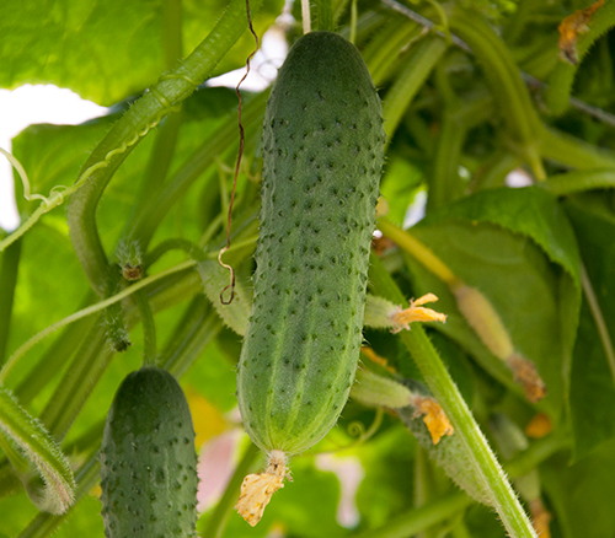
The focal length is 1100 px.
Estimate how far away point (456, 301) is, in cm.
40.3
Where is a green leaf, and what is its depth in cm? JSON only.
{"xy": [513, 272], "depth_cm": 41.1}
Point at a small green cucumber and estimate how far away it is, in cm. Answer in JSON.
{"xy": [311, 242], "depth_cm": 29.7}
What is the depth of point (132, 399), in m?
0.330
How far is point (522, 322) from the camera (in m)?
0.414
